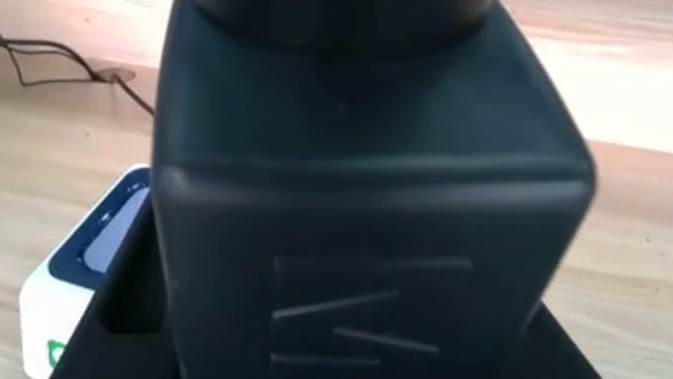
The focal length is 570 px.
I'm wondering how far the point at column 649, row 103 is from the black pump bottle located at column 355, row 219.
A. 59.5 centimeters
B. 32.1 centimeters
A.
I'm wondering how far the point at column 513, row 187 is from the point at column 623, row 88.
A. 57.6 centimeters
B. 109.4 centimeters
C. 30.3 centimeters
A.
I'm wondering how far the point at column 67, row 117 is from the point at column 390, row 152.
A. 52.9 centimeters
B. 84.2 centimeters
A.
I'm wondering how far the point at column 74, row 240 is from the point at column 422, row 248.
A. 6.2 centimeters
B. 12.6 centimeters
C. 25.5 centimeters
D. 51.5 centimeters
C.
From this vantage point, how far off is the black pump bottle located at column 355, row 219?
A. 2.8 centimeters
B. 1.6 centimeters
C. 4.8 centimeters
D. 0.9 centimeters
C.
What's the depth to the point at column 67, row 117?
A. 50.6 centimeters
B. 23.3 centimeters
A.
